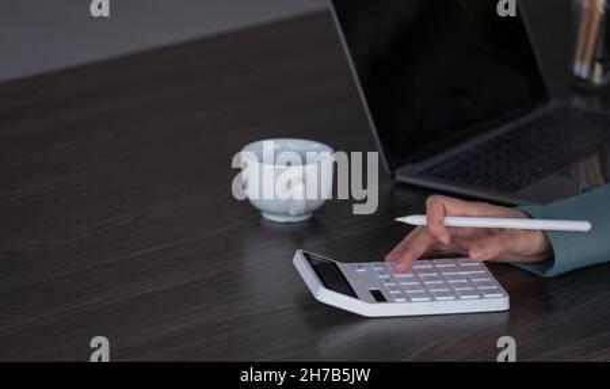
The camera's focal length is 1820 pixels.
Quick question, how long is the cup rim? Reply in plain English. Somewhere around 0.08 m.
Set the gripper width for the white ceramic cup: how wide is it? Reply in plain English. My estimate is 0.08 m.
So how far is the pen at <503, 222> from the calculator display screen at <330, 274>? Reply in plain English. About 0.15 m apart.
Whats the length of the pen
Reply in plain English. I'd put the pen at 0.16 m.
